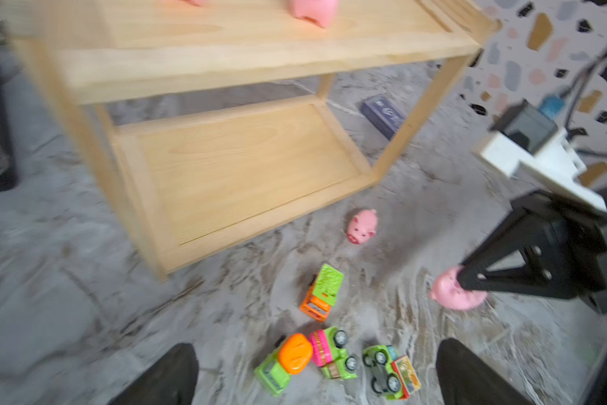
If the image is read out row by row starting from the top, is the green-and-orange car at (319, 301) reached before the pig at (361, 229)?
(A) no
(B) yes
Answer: (A) no
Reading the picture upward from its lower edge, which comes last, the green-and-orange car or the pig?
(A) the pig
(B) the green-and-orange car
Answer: (A) the pig
